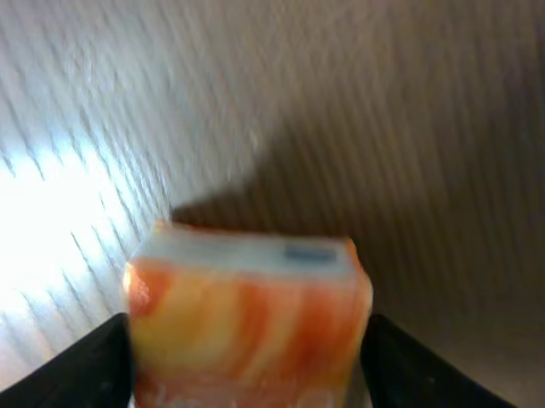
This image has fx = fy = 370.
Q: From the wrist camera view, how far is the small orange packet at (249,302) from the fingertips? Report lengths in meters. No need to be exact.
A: Approximately 0.02 m.
